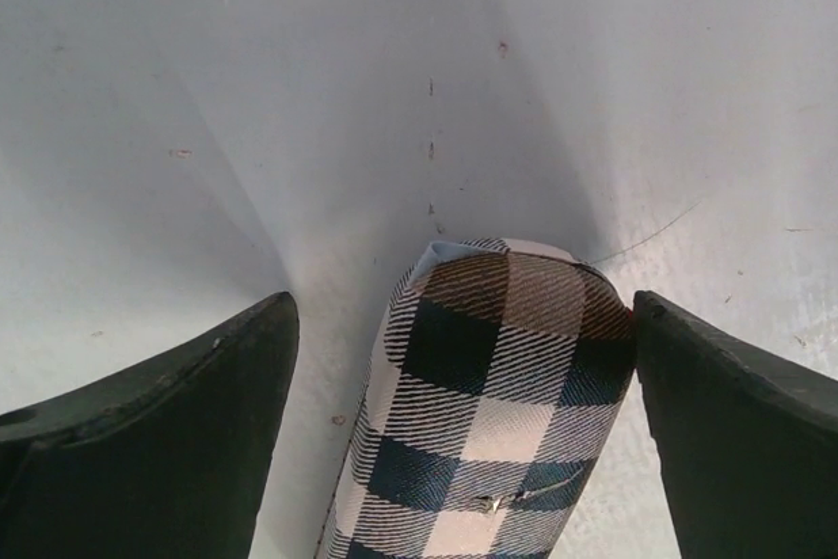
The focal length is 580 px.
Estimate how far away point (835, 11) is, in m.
0.138
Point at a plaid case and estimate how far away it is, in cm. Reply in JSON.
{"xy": [503, 345], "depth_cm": 12.2}
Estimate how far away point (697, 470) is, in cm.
10.6
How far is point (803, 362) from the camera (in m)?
0.187
